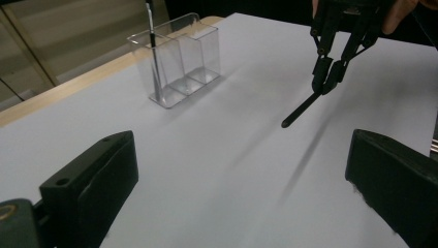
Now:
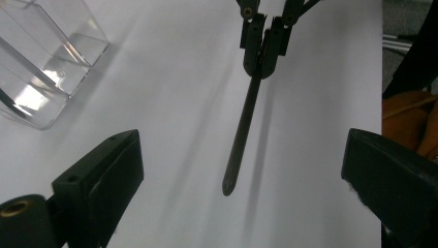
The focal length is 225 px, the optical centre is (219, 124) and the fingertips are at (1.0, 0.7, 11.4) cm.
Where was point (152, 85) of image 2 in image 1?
[241, 101]
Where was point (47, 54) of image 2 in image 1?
[181, 74]
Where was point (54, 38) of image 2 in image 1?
[194, 65]
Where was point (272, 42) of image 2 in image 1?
[332, 70]
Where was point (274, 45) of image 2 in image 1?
[333, 73]
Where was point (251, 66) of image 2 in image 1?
[316, 85]
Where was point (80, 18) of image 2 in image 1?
[212, 56]
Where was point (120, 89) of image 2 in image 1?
[220, 99]
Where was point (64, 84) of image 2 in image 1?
[186, 90]
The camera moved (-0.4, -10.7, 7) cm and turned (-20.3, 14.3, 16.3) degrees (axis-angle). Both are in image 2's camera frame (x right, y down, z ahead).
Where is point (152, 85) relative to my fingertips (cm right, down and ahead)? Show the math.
Same point in image 1: (241, 101)
Lens distortion: small
Without the rotation = (241, 101) rotated by (20.3, -14.3, -16.3) degrees = (163, 16)
Parallax in y = 16 − 85 = -69 px
Pixels from centre = 16 − 124 = -108 px
Depth = (focal length × move down − pixels from centre × move ahead) ÷ parallax = (225 × (-10.7) − (-108) × 7) ÷ (-69) = (-2407.5 − (-756)) ÷ (-69) = -1651.5 ÷ (-69) = 23.9 cm
Right of the camera = (x − centre x) × depth ÷ focal length = (152 − 219) × 23.9 ÷ 225 = -7.1 cm
Down from the camera = (y − centre y) × depth ÷ focal length = (85 − 124) × 23.9 ÷ 225 = -4.1 cm
Offset = (right, down, depth) − fingertips = (-7.1, -4.1, 23.9) − (1.0, 0.7, 11.4) = (-8.1, -4.8, 12.5) cm
Between the fingers? no
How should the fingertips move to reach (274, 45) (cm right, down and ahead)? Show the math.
Same point in image 1: (333, 73)
Lens distortion: small
Without the rotation = (333, 73) rotated by (20.3, -14.3, -16.3) degrees = (251, -39)
Parallax in y = -39 − 45 = -84 px
Pixels from centre = -39 − 124 = -163 px
Depth = (focal length × move down − pixels from centre × move ahead) ÷ parallax = (225 × (-10.7) − (-163) × 7) ÷ (-84) = (-2407.5 − (-1141)) ÷ (-84) = -1266.5 ÷ (-84) = 15.1 cm
Right of the camera = (x − centre x) × depth ÷ focal length = (274 − 219) × 15.1 ÷ 225 = 3.7 cm
Down from the camera = (y − centre y) × depth ÷ focal length = (45 − 124) × 15.1 ÷ 225 = -5.3 cm
Offset = (right, down, depth) − fingertips = (3.7, -5.3, 15.1) − (1.0, 0.7, 11.4) = (2.7, -6.0, 3.7) cm
Between the fingers? no
